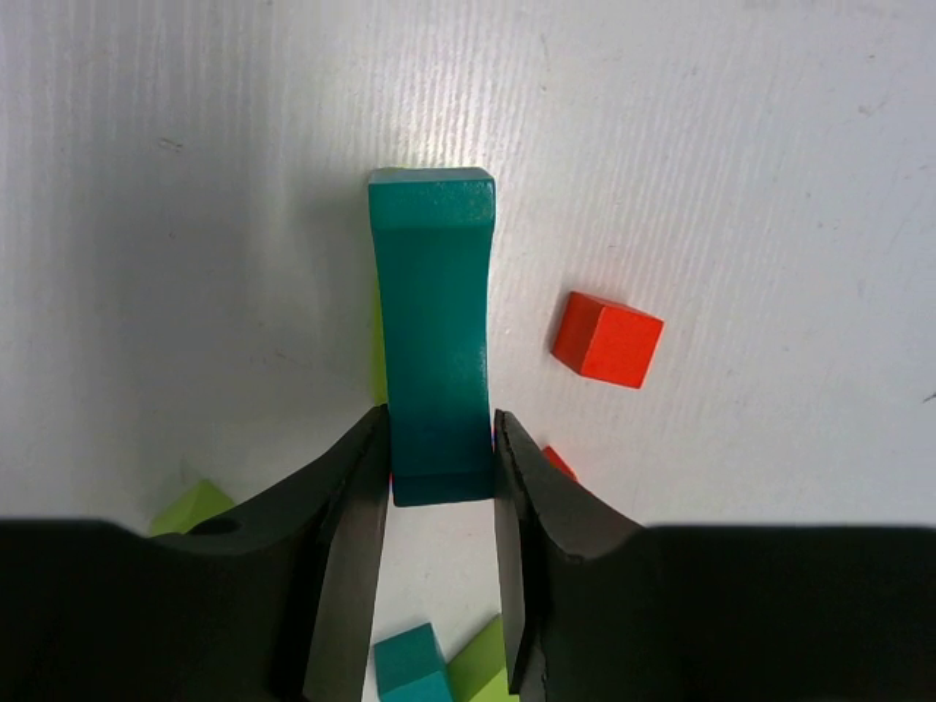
Can you estimate how wide the red cube at (606, 340) actually is? Give it in centimeters.
Answer: 3 cm
Estimate the distance from the camera to the teal block at (430, 215). Give it in centimeters.
Answer: 12 cm
From the lime-green block at (202, 503), how far is the red cube at (606, 340)? Give it in centimeters.
Answer: 14 cm
